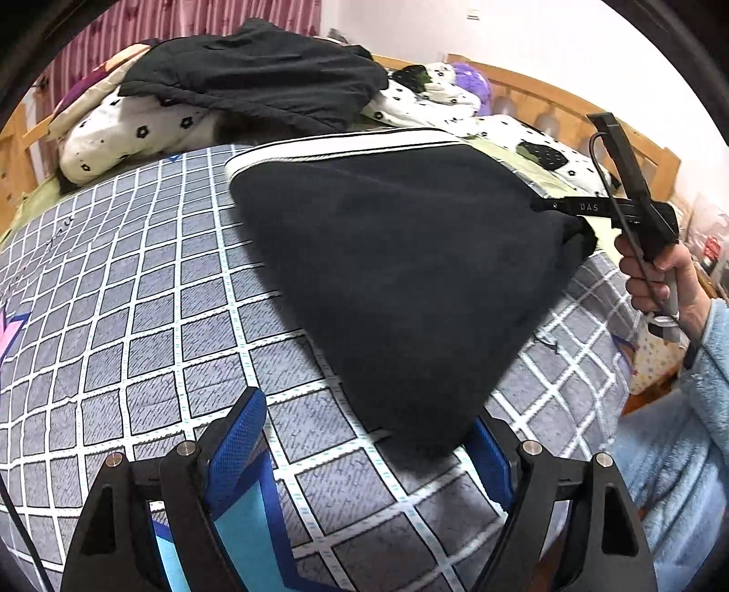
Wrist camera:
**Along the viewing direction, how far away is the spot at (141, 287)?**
17.2 centimeters

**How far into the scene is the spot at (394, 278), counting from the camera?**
15.7 centimeters

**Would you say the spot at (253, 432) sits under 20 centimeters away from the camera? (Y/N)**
Y

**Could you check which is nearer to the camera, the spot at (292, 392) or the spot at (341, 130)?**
the spot at (292, 392)

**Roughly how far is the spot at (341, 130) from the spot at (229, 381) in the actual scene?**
45.3 centimeters

